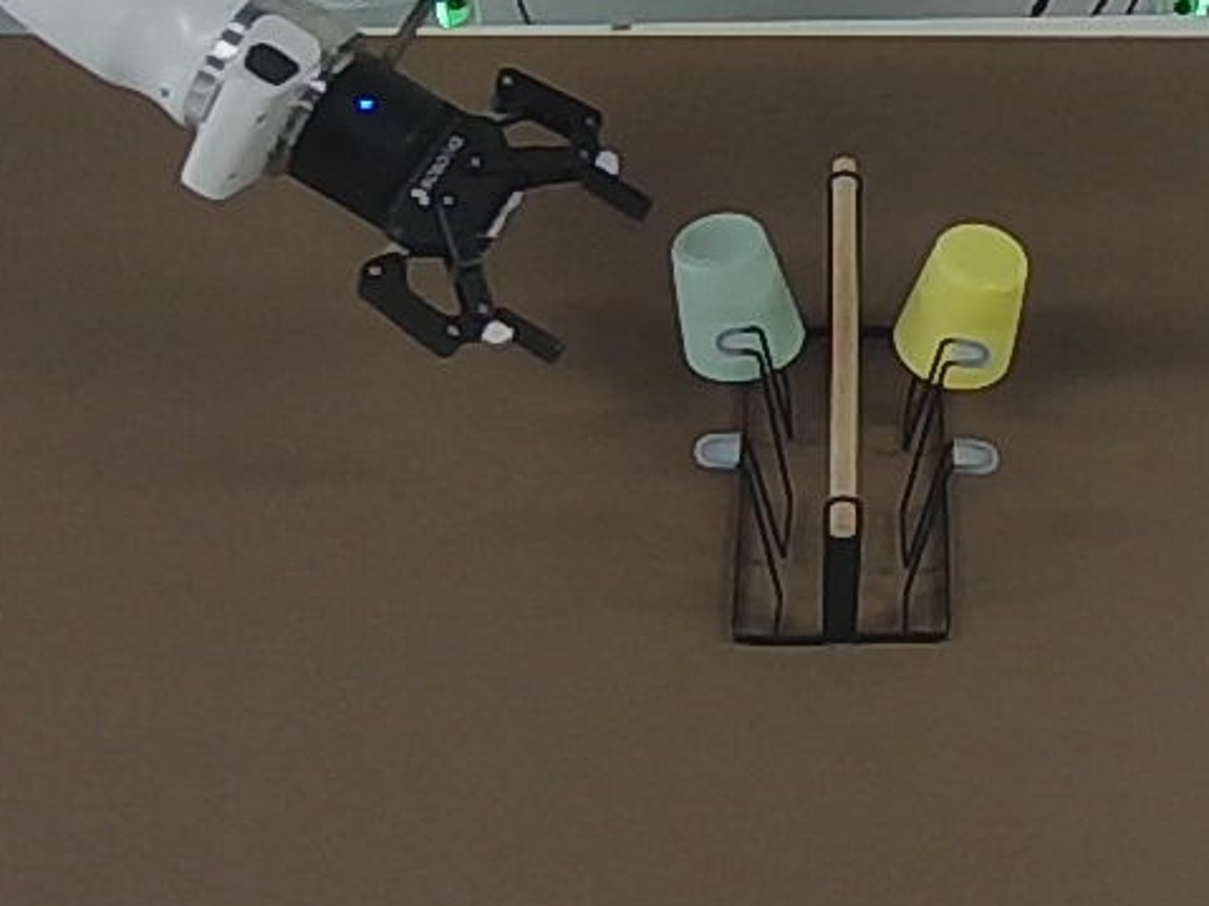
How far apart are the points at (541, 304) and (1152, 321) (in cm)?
42.8
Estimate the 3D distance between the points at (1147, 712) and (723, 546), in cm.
27.7
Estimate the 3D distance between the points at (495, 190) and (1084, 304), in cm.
46.9
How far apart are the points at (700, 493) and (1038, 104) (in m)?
0.430
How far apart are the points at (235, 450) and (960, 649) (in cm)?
48.8
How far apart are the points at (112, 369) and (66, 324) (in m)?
0.056
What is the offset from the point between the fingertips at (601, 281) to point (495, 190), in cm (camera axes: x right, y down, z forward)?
-5.1, -4.6, -2.1
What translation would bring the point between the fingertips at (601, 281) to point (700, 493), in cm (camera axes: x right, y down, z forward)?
3.6, 13.0, 18.6
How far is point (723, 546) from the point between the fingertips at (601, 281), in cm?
23.7
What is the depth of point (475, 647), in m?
0.936
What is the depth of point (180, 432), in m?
1.020
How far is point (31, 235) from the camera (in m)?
1.113
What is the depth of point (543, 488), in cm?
100.0
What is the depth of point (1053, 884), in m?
0.862
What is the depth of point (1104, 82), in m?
1.222
